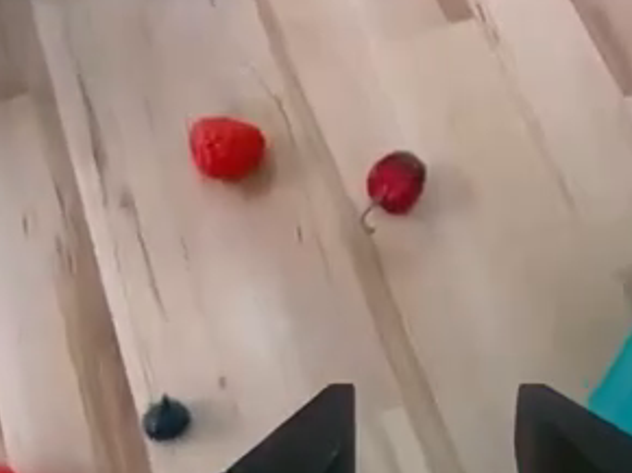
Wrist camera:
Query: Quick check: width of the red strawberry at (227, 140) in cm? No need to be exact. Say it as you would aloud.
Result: three centimetres
